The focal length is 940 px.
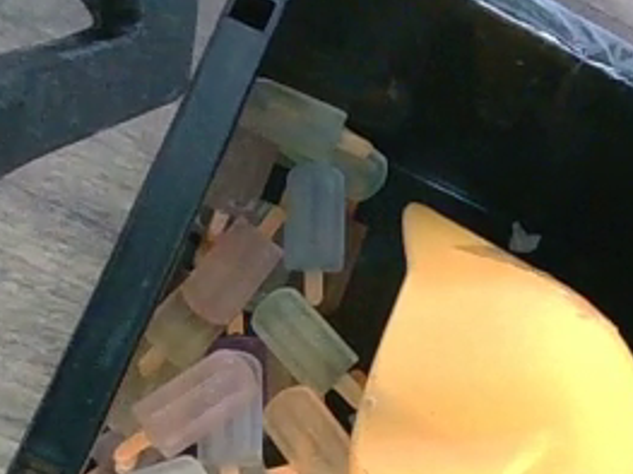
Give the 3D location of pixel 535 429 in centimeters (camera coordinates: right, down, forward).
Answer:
(3.1, 2.7, 13.1)

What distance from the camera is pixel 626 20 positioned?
0.302 metres

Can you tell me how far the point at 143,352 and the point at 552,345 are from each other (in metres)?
0.110

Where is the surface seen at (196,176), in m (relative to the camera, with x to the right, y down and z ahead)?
(-0.020, -0.010, 0.160)

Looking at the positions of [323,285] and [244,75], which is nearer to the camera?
[244,75]

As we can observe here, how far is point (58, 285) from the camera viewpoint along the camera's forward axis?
22.7cm

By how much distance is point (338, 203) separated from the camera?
243 millimetres

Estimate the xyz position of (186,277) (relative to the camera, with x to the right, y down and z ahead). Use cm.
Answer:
(-3.0, 1.0, 22.5)

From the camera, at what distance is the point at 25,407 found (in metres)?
0.217

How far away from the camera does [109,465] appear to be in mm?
215

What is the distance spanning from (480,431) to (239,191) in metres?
0.121

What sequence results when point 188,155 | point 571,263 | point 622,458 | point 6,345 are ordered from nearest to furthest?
1. point 622,458
2. point 188,155
3. point 6,345
4. point 571,263

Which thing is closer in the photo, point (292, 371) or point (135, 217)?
point (135, 217)

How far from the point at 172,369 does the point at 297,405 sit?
1.22 inches

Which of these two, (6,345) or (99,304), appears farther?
(6,345)

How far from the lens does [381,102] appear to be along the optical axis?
0.232 m

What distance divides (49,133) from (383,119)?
0.492 ft

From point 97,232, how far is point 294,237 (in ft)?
0.158

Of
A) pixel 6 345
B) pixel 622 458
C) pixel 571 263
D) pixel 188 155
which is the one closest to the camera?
pixel 622 458

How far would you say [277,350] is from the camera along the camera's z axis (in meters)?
0.229

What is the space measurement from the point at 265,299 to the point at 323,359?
20 mm

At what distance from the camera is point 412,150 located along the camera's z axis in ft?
0.816

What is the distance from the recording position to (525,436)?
129mm
